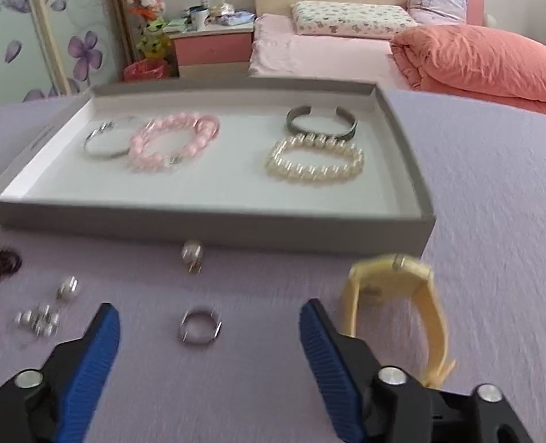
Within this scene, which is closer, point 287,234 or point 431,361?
point 431,361

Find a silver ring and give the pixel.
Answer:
(200, 328)

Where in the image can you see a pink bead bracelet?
[174, 141]

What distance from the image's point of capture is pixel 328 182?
0.888ft

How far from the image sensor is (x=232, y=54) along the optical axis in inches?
71.44

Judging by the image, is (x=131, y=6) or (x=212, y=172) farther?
(x=131, y=6)

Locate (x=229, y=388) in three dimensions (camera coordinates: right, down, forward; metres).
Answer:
(-0.019, 0.081, 0.158)

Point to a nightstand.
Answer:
[212, 45]

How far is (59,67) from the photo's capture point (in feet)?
4.38

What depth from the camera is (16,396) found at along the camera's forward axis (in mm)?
56

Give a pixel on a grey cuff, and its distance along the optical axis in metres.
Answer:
[321, 121], 0.338 metres

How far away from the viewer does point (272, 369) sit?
167 mm

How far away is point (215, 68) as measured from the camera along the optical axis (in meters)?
1.87

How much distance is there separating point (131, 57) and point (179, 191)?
7.522 feet

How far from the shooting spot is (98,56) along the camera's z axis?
169.8cm

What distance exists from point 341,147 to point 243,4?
2.06 metres

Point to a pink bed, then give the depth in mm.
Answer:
(413, 57), 1190 mm

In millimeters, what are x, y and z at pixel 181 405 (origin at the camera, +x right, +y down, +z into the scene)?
(-41, 89, 150)

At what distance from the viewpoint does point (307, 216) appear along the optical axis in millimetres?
195

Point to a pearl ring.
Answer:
[193, 255]

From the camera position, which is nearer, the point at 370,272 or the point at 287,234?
the point at 370,272

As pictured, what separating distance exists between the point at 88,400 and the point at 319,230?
0.15m

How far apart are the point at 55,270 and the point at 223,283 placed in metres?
0.12
